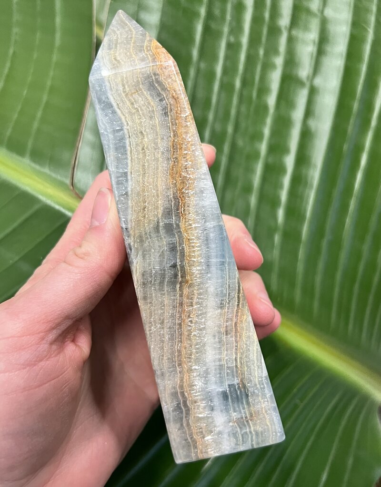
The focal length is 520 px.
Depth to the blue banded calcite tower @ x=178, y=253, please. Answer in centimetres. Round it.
Maybe 19 centimetres.
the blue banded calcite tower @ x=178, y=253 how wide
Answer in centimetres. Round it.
Probably around 4 centimetres.
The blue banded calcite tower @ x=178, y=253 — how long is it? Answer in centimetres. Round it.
Around 16 centimetres long.
